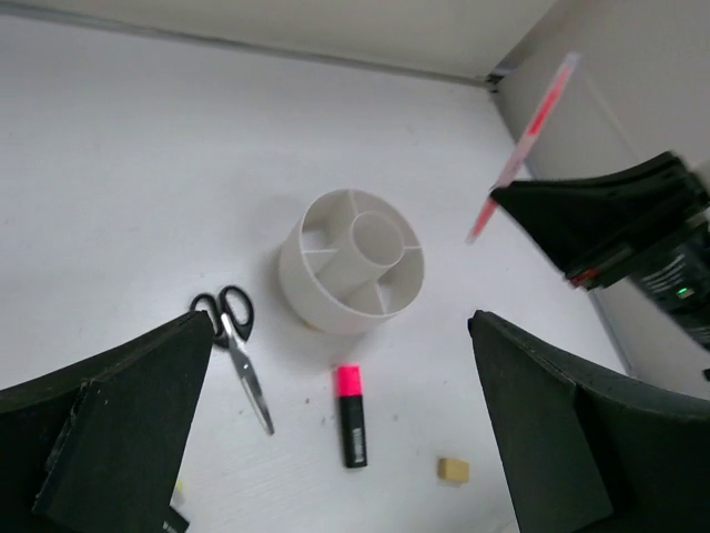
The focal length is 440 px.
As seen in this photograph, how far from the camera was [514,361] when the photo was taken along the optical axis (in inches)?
4.38

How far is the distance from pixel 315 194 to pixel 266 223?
0.284 feet

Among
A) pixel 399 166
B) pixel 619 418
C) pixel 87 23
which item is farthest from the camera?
pixel 399 166

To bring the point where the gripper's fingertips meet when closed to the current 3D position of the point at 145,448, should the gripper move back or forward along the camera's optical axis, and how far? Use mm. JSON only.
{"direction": "back", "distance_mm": 45}

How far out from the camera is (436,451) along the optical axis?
50.2cm

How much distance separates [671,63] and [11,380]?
0.96 metres

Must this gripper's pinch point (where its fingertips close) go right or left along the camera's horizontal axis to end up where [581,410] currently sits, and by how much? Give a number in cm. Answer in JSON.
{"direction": "right", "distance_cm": 4.7}

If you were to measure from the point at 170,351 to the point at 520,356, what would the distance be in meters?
0.09

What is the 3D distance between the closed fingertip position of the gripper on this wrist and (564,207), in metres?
0.23

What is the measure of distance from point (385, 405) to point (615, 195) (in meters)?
0.32

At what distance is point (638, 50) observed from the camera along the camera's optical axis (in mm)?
733

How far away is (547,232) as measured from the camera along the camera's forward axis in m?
0.33

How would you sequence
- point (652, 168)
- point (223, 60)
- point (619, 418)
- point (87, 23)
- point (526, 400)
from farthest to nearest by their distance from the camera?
point (223, 60)
point (87, 23)
point (652, 168)
point (526, 400)
point (619, 418)

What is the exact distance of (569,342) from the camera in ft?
2.27

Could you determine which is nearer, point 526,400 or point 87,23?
point 526,400

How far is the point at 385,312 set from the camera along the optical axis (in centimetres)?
46.7

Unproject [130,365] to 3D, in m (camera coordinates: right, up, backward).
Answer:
(-0.051, -0.021, -0.097)

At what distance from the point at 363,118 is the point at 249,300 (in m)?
0.36

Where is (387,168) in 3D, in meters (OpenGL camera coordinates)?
(0.045, 0.157, -0.655)

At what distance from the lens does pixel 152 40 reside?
549mm

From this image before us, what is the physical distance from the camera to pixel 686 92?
2.244 feet

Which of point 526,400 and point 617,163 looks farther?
point 617,163

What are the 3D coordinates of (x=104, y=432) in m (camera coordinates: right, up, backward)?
(-0.052, -0.032, -0.087)

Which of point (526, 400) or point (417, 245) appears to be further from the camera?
point (417, 245)

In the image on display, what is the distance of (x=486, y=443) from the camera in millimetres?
539

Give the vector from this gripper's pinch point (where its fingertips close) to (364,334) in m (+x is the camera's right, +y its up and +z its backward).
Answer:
(0.013, -0.058, -0.371)

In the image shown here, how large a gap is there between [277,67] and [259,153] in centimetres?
16.8
